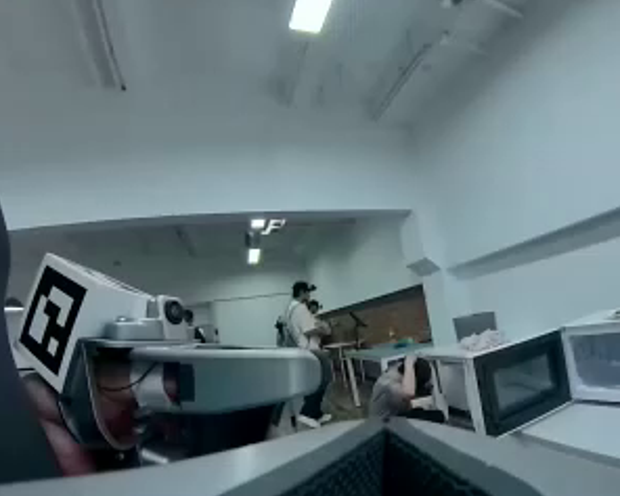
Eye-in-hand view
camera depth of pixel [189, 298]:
5.73 m
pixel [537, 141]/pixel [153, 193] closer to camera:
pixel [537, 141]
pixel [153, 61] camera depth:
2.55 m
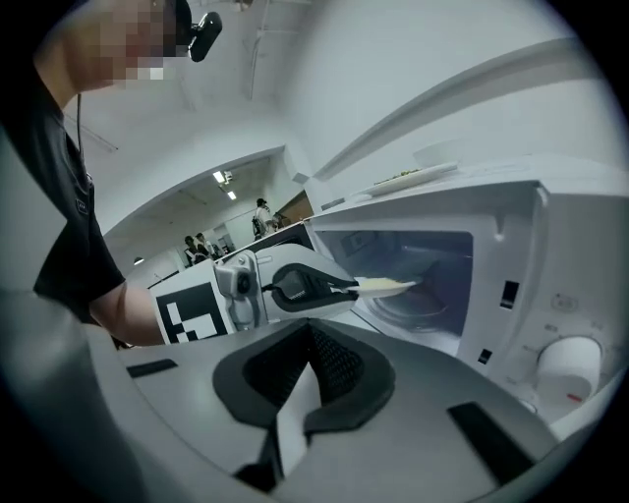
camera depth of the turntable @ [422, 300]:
0.24 m
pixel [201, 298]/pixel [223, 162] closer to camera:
pixel [201, 298]
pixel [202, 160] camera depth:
1.68 m
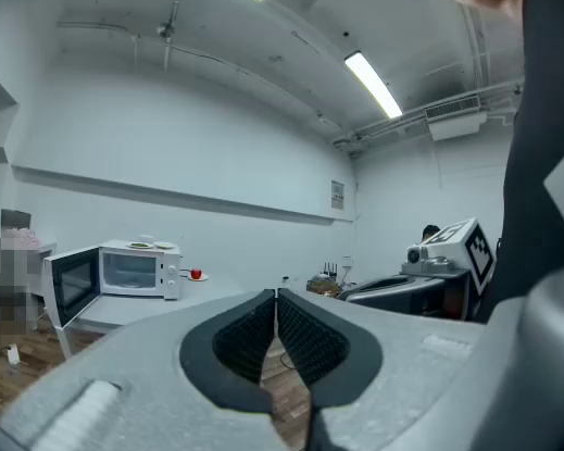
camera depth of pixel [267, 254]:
2.47 m
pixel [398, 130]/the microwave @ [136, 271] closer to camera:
the microwave @ [136, 271]
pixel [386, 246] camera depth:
2.99 m
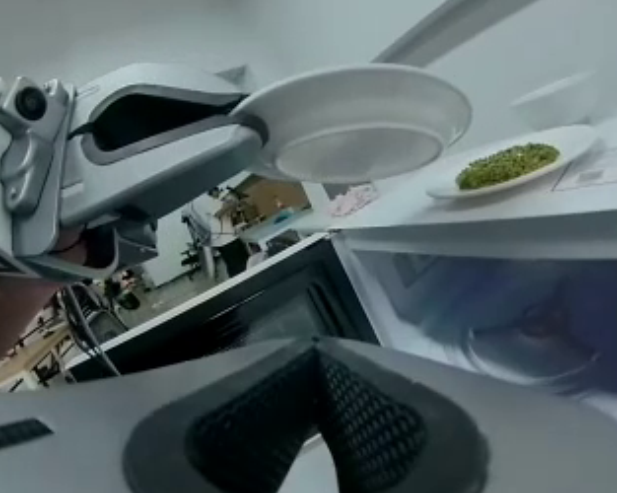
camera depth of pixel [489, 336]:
0.35 m
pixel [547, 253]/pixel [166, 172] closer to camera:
pixel [166, 172]
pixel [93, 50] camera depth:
1.71 m
